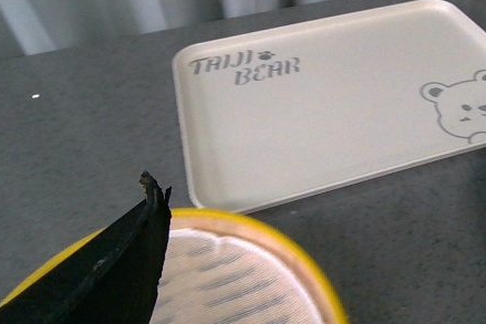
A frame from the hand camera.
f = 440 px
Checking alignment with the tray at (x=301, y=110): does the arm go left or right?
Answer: Left
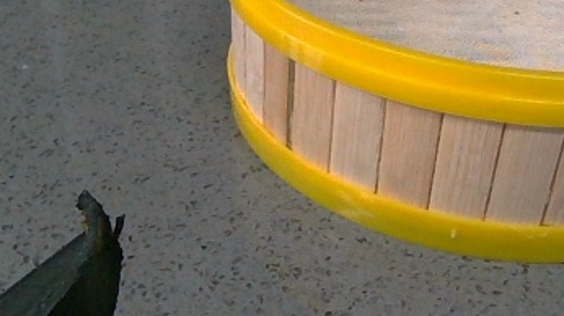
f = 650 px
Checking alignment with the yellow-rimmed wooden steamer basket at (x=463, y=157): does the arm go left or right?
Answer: Right
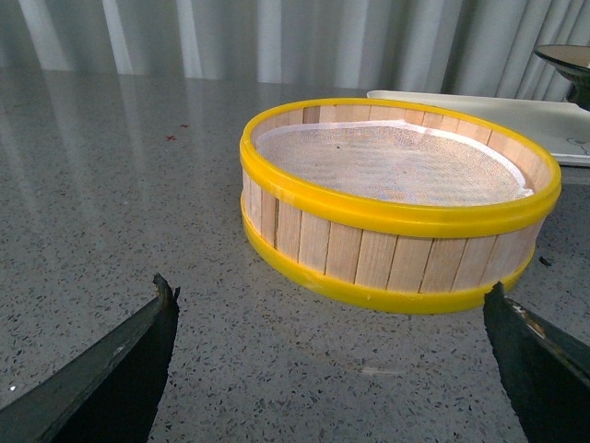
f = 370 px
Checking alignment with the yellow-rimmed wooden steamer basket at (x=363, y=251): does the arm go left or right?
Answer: Right
